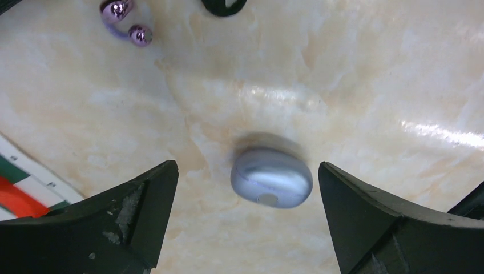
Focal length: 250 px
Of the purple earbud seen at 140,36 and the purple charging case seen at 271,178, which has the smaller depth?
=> The purple earbud, it seems.
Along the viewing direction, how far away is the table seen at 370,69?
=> I'd estimate 154 mm.
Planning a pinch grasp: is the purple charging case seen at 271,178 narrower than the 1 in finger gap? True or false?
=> False.
